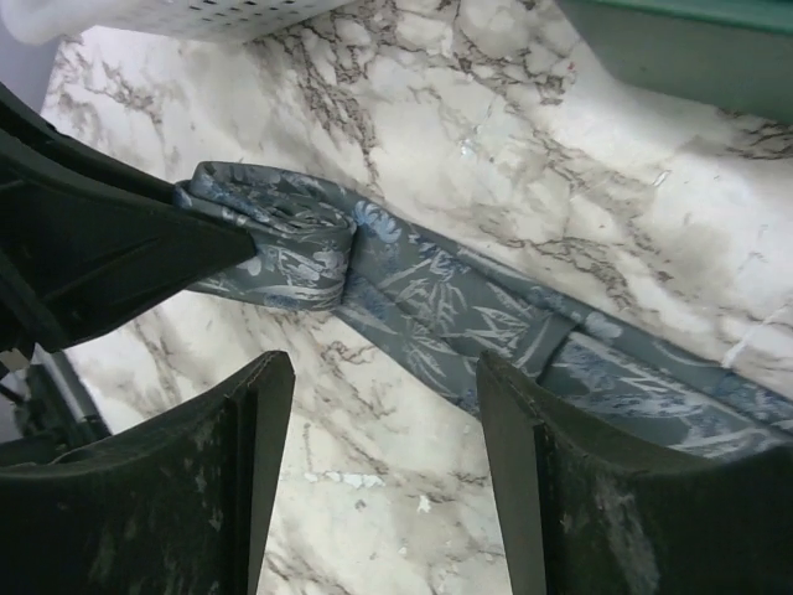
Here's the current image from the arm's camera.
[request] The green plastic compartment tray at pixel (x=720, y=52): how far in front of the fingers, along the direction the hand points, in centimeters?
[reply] 3.2 centimetres.
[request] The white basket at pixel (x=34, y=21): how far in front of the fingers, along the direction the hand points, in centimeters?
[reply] 12.3 centimetres.
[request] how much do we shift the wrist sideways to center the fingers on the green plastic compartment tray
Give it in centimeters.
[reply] 7.9 centimetres to the right.
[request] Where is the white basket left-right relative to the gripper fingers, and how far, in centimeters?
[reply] 13.6 centimetres to the left.
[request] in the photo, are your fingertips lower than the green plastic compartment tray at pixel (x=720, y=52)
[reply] Yes.
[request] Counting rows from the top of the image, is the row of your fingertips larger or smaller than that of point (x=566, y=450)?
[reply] Smaller.
